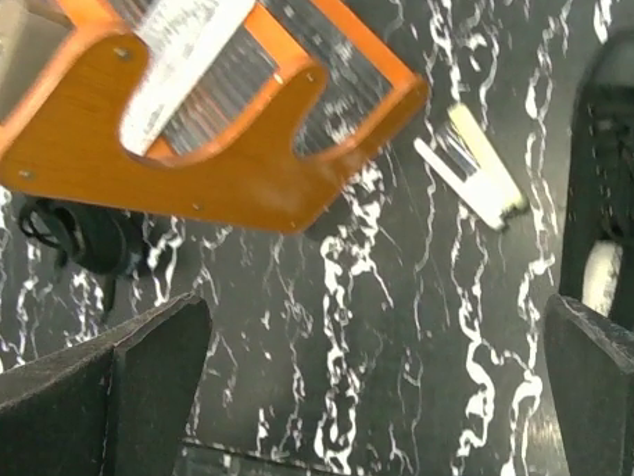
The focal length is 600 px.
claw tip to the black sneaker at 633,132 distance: 350 millimeters
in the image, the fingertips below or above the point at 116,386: above
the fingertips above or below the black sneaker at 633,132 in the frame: below
